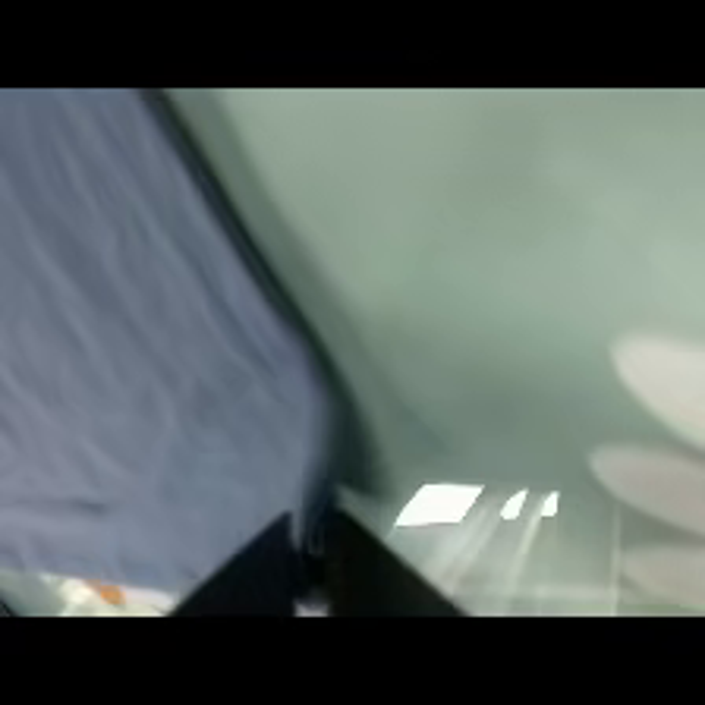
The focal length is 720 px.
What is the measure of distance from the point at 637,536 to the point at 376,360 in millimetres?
61

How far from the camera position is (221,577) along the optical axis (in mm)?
148

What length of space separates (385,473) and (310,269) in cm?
5.4

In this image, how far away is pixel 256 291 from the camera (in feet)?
0.532

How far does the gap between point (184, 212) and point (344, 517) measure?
0.086 metres

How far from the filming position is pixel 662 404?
0.117 meters

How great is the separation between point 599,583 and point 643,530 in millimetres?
20

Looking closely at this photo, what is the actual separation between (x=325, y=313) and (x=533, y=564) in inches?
2.83

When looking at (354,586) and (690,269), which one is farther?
(354,586)

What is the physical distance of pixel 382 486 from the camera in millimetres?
178

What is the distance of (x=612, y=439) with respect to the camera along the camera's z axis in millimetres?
127

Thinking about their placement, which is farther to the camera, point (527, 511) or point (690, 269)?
point (527, 511)

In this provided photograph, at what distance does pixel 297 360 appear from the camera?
6.61 inches

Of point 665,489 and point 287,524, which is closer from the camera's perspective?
point 665,489

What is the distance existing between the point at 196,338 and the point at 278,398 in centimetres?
2.6

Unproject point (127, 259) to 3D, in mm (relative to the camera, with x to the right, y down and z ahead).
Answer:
(-44, -33, 179)

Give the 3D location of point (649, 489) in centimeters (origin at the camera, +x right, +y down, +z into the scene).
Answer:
(6.1, 1.7, 12.8)

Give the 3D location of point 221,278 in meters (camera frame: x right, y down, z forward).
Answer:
(-0.019, -0.026, 0.165)

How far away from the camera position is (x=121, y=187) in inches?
6.54

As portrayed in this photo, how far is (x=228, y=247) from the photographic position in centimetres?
15.9

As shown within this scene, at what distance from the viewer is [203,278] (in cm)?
16.8
